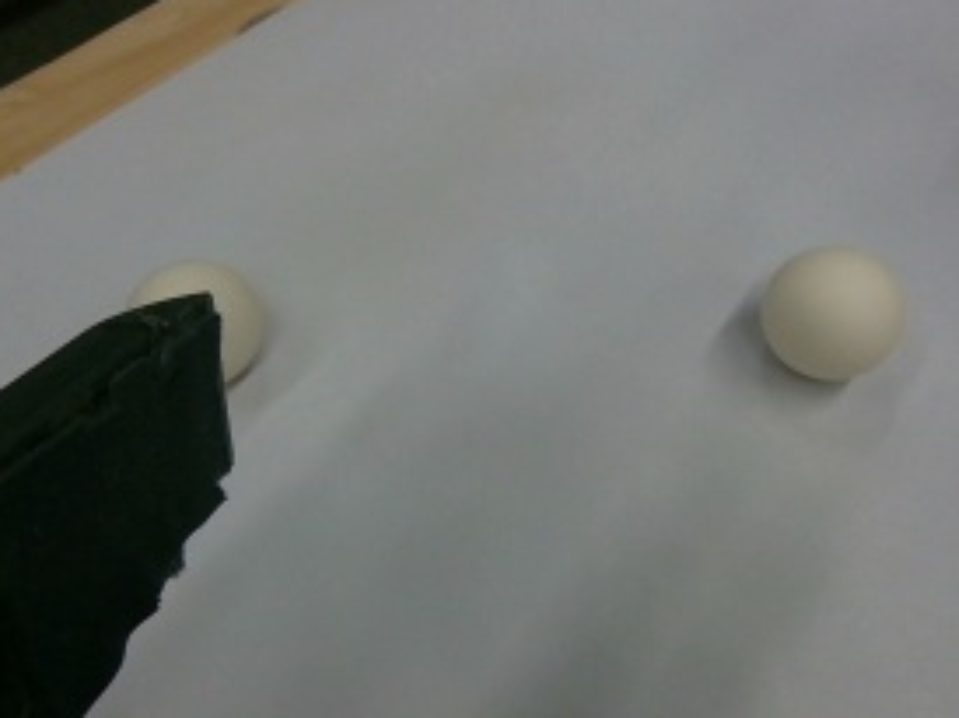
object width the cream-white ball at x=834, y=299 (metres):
0.039
